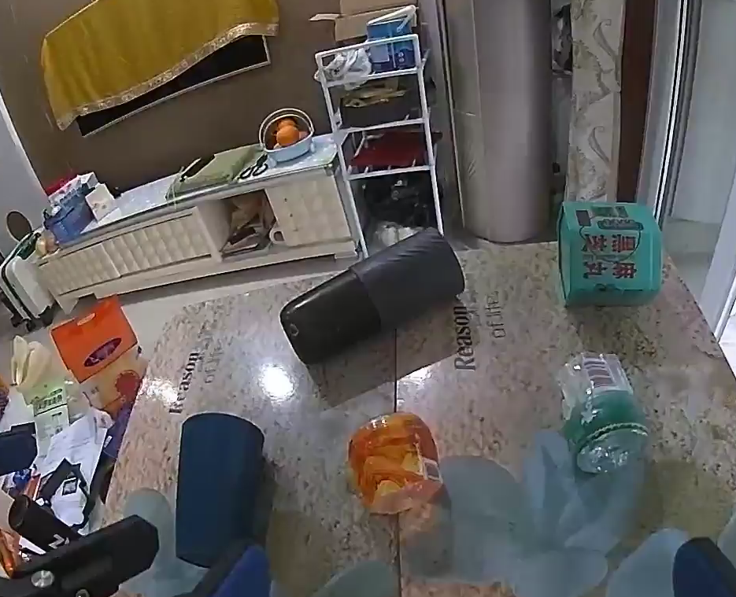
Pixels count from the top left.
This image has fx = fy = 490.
> At what distance from the camera does the cup near <217, 488> appear? Answer in m.
0.34 m
> Would you say the point at <202, 563> sits under 0.2 m away from the camera? Answer yes or no.
No
> Estimate the distance between the camera and the point at <469, 178>. Answer in m.
1.68 m
> Is the point at <70, 298> nearer to the camera than the point at <169, 212>, or the other way round?
The point at <169, 212>
> Is the point at <395, 158> less than 0.7 m from the camera? Answer yes or no.
No
> how far away is the point at <359, 381> from the camera in this shot
Answer in m.
0.46 m
> Guess how far the point at <362, 151> is from the lens. Answer in m.
1.80 m
